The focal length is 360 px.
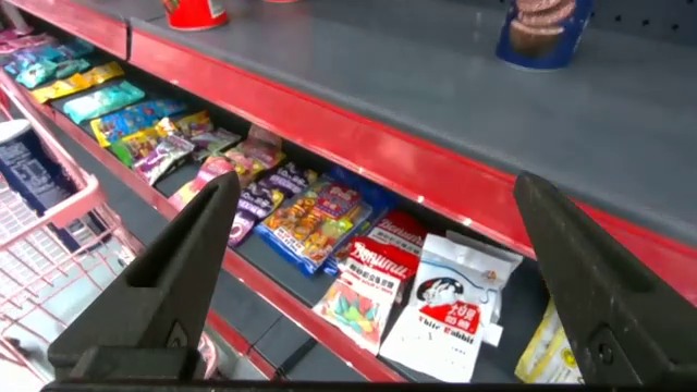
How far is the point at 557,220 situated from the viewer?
0.339 ft

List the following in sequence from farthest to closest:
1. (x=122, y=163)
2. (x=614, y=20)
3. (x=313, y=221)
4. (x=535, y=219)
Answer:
(x=122, y=163) → (x=313, y=221) → (x=614, y=20) → (x=535, y=219)

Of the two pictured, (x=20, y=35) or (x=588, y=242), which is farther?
(x=20, y=35)

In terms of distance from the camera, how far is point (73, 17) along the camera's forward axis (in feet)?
1.567

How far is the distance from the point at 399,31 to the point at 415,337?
425 mm

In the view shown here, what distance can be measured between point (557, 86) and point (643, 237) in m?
0.160

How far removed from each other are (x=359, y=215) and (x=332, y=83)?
45.5 centimetres

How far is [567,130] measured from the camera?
0.234 m

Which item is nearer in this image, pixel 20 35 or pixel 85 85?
pixel 85 85

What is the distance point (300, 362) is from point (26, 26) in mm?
1882

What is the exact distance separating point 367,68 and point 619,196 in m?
0.207

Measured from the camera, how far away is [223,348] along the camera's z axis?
103.5cm

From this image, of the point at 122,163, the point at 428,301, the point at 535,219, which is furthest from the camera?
the point at 122,163

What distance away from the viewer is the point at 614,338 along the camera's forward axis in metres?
0.077

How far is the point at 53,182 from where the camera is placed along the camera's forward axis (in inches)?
20.63

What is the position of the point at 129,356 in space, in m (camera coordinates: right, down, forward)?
(-0.039, 0.028, 0.063)

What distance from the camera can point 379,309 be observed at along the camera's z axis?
0.568 meters

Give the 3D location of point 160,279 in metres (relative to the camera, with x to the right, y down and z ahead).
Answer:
(-0.043, 0.019, 0.082)

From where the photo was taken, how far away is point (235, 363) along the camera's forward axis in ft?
3.278

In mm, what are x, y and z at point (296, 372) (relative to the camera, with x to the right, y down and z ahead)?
(-128, 451, 911)

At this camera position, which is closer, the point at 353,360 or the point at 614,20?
the point at 614,20

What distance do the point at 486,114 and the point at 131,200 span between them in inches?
56.05

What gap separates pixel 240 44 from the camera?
0.348 meters
